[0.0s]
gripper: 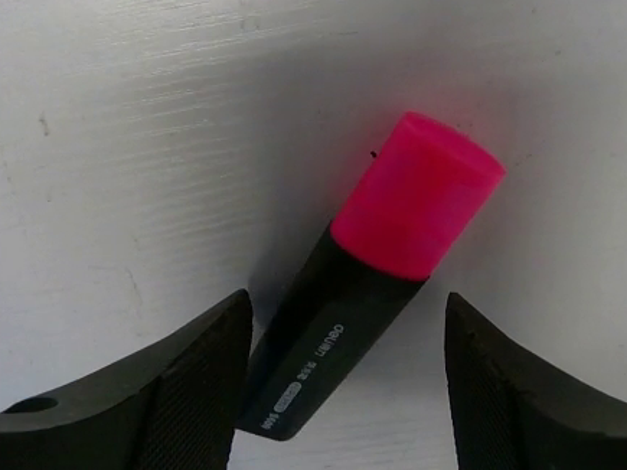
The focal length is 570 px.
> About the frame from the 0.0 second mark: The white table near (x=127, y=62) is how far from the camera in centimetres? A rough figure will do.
12cm
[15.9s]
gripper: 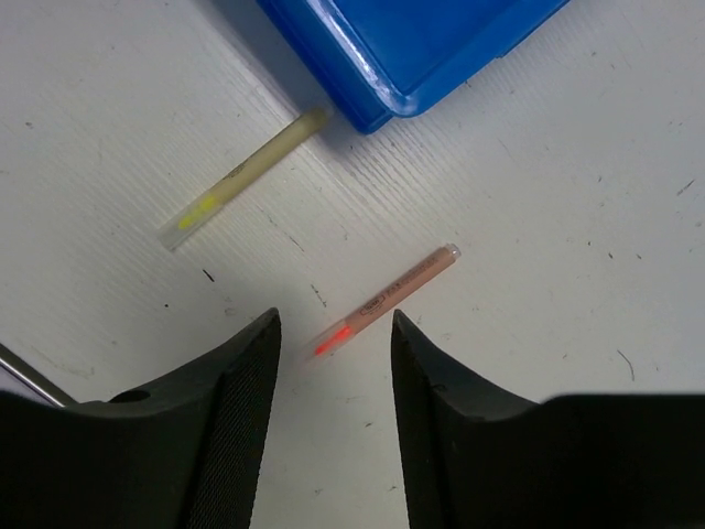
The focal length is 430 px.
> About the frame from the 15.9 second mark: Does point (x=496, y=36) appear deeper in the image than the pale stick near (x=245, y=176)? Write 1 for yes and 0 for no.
0
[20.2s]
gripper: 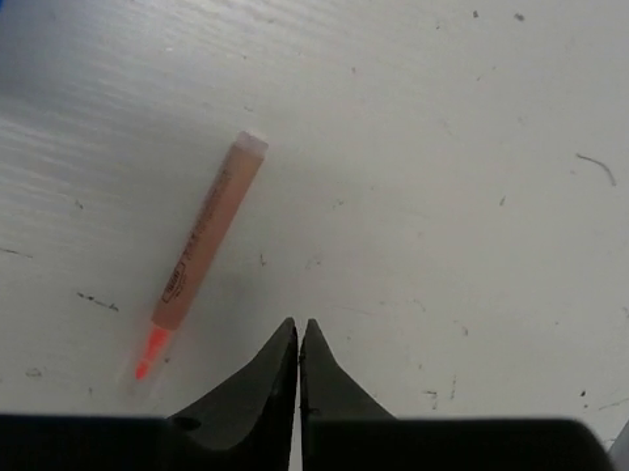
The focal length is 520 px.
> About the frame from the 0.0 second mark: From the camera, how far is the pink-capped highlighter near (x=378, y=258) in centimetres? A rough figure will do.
12cm
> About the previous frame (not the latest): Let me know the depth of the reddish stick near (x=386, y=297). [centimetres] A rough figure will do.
26cm
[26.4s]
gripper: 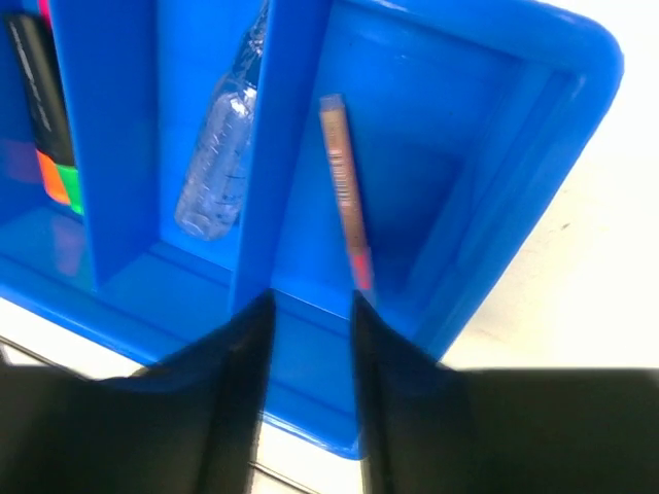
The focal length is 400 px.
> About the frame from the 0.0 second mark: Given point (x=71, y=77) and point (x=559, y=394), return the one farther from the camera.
Point (x=71, y=77)
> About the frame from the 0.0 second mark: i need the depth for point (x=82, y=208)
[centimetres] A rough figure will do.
14cm
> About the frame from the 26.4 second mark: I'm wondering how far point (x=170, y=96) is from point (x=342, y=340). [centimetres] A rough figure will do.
18cm
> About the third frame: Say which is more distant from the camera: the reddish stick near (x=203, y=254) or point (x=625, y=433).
Point (x=625, y=433)
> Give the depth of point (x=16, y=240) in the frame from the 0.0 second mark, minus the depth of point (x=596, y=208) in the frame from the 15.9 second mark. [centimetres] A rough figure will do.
-13cm
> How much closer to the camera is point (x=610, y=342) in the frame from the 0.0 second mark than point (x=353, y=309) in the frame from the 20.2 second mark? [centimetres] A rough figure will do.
7cm
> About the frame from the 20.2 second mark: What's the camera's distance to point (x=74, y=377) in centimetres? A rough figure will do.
20cm
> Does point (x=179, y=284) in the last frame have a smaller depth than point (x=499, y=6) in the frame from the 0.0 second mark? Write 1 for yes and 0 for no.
0
